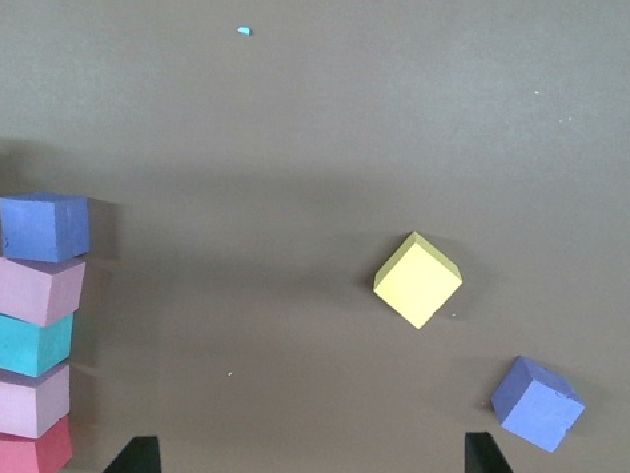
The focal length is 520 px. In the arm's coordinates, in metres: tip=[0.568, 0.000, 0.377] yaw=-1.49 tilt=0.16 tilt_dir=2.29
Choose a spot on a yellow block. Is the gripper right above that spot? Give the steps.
Yellow block: at (417, 277)
Spot straight below the gripper: (381, 232)
Offset right in the picture ≈ 0.037 m
Offset up in the picture ≈ -0.032 m
Picture right, in the arm's axes = (cos(yaw), sin(yaw)) = (cos(-1.49), sin(-1.49)) = (0.081, -0.997)
Picture up, in the arm's axes = (-sin(yaw), cos(yaw)) = (0.997, 0.081)
Move = offset right · picture right + offset up · picture up = 0.037 · (0.081, -0.997) + (-0.032) · (0.997, 0.081) = (-0.029, -0.039) m
Target = tip + move = (0.568, 0.000) + (-0.029, -0.039) = (0.539, -0.039) m
Distance to move = √((-0.029)² + (-0.039)²) = 0.049 m
Lined up (within 0.02 m)? 0.049 ≥ 0.02, so no
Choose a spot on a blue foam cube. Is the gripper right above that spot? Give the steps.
Blue foam cube: at (538, 407)
Spot straight below the gripper: (381, 232)
Offset right in the picture ≈ 0.156 m
Offset up in the picture ≈ -0.160 m
Picture right, in the arm's axes = (cos(yaw), sin(yaw)) = (cos(-1.49), sin(-1.49)) = (0.081, -0.997)
Picture up, in the arm's axes = (-sin(yaw), cos(yaw)) = (0.997, 0.081)
Move = offset right · picture right + offset up · picture up = 0.156 · (0.081, -0.997) + (-0.160) · (0.997, 0.081) = (-0.147, -0.168) m
Target = tip + move = (0.568, 0.000) + (-0.147, -0.168) = (0.421, -0.168) m
Distance to move = √((-0.147)² + (-0.168)²) = 0.223 m
Lined up (within 0.02 m)? 0.223 ≥ 0.02, so no
